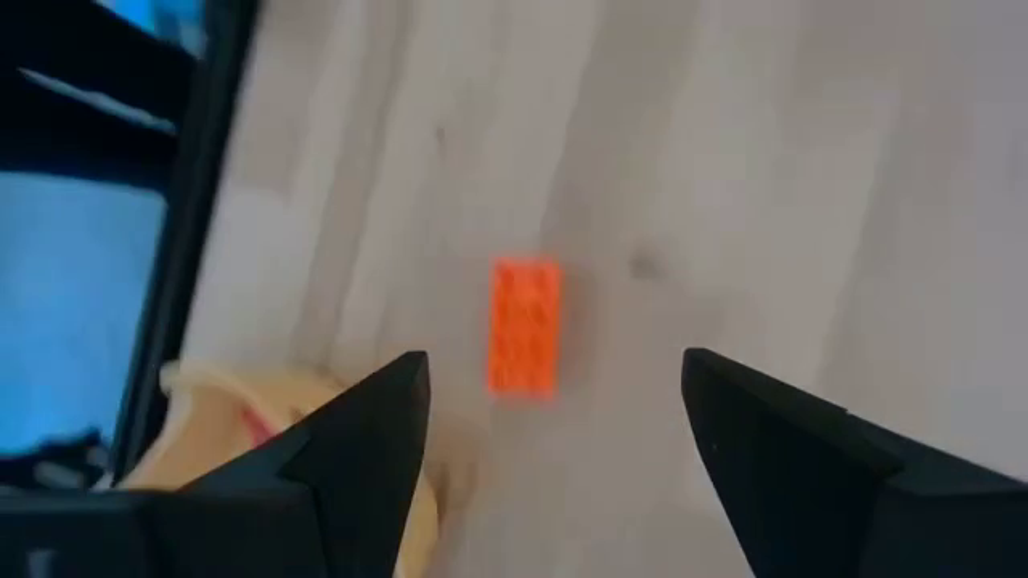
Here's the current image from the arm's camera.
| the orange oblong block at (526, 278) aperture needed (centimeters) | 3 |
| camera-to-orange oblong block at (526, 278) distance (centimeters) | 24 |
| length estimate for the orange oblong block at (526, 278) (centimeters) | 6 |
